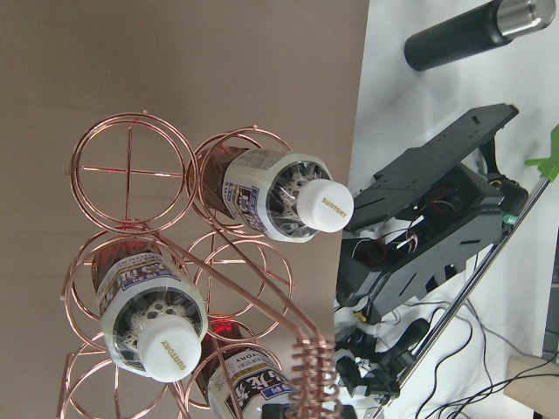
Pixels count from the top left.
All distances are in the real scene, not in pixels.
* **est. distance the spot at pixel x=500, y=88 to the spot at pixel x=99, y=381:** 36 inches
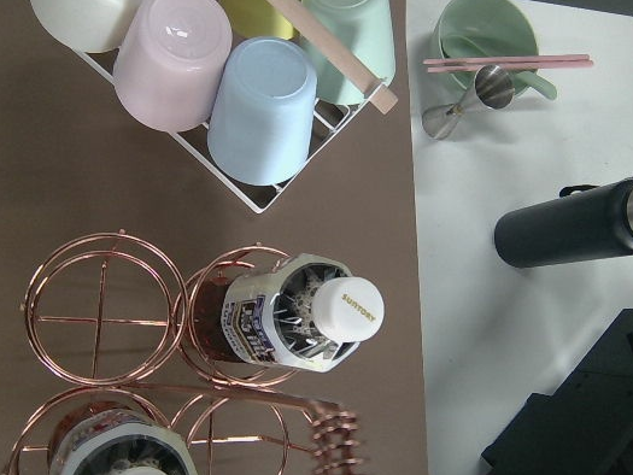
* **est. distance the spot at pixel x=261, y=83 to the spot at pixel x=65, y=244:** 8 inches
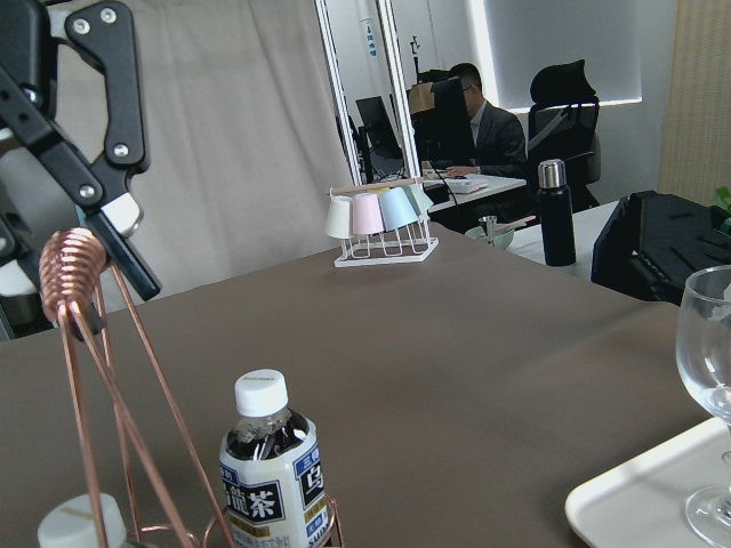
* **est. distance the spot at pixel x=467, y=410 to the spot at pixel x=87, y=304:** 20 inches
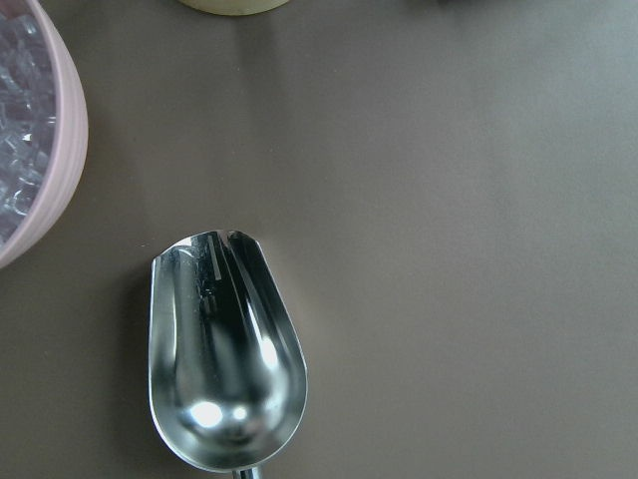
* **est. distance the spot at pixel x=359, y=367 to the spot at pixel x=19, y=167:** 10 inches
